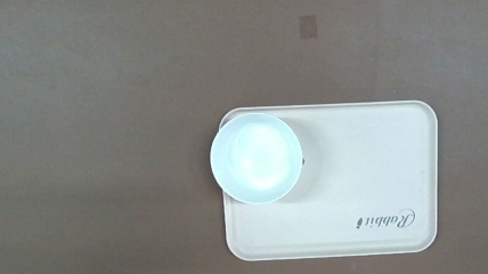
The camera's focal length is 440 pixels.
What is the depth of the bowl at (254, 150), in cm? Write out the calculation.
True span: about 12.1 cm
Edge pixels: (210, 158), (301, 158)
Span in pixels = 301 - 210 = 91 px
Depth = focal length * true span / span in pixels = 440 * 12.1 / 91 = 58.5 cm
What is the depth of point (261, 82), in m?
0.61
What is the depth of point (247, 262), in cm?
65.1
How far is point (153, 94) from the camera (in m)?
0.61
